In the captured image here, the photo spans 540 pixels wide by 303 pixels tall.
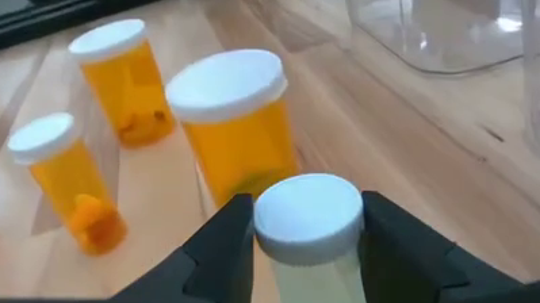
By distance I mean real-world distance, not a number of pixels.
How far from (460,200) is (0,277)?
20.6 cm

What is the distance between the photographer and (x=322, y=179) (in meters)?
0.103

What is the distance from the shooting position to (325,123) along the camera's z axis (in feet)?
0.805

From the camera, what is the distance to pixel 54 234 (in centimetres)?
21.5

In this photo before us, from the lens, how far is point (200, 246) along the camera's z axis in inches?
2.99

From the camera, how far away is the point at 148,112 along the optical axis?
259 millimetres

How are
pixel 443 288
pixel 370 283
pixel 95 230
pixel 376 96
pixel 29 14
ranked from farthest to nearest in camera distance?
pixel 29 14, pixel 376 96, pixel 95 230, pixel 370 283, pixel 443 288

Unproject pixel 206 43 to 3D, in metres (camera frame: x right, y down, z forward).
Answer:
(-0.058, -0.097, 0.391)

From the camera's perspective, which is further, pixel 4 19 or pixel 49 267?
pixel 4 19

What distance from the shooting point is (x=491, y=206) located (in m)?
0.175

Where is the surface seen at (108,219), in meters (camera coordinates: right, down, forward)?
(-0.073, 0.031, 0.194)

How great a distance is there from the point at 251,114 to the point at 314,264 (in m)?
0.073

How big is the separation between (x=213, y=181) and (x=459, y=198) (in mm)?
100

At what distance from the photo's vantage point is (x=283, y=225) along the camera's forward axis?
93 mm

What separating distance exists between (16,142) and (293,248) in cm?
13.2

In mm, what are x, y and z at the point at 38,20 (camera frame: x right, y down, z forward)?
(-287, -162, 521)

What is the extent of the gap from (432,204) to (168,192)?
125 millimetres

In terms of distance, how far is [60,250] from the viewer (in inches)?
8.03

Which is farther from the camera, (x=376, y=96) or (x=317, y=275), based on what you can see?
(x=376, y=96)

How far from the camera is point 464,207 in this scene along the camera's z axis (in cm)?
17.7

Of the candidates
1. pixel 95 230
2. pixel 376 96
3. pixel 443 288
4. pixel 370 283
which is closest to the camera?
pixel 443 288

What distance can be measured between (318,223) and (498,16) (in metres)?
0.285

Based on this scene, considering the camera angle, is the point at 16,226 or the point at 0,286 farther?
the point at 16,226
